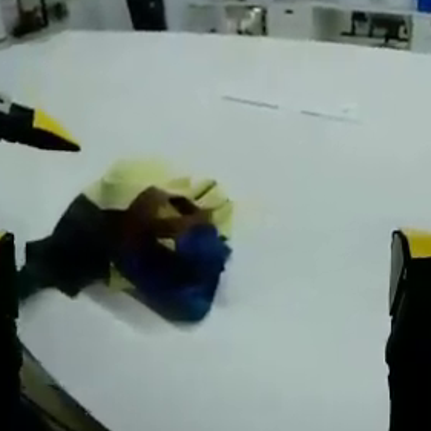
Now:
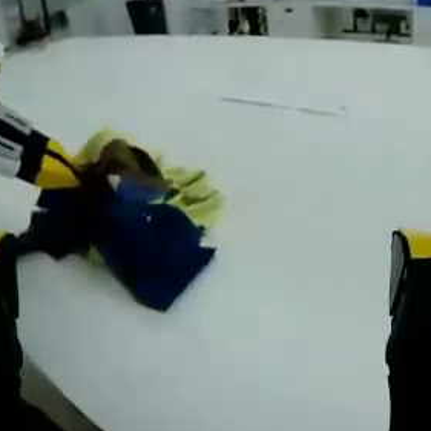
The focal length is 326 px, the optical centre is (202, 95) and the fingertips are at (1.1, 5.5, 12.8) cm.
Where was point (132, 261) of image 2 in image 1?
[147, 271]
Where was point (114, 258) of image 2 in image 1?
[130, 268]
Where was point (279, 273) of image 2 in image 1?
[290, 282]
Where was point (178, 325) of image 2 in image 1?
[192, 334]
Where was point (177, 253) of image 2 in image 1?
[189, 262]
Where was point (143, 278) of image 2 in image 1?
[158, 288]
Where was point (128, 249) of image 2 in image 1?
[143, 258]
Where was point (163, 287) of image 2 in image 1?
[177, 296]
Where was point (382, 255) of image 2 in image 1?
[383, 256]
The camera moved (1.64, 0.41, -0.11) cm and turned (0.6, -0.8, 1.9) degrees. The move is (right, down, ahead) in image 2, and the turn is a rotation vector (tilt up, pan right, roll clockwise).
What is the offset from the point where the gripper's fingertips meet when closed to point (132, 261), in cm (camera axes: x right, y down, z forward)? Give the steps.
Match in image 1: (147, 271)
Lens distortion: too large to triangulate
Depth ≈ 26.4 cm
Right of the camera ≈ -6.4 cm
Down from the camera ≈ 15.1 cm
Offset = (right, down, depth) - fingertips = (-6.4, 15.1, 26.4) - (1.1, 5.5, 12.8) = (-7.5, 9.6, 13.6) cm
Between the fingers? no
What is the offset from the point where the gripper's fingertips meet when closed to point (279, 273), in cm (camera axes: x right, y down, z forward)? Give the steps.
Match in image 1: (290, 282)
Lens distortion: too large to triangulate
Depth ≈ 26.9 cm
Right of the camera ≈ 7.3 cm
Down from the camera ≈ 16.9 cm
Offset = (right, down, depth) - fingertips = (7.3, 16.9, 26.9) - (1.1, 5.5, 12.8) = (6.2, 11.4, 14.1) cm
Between the fingers? no
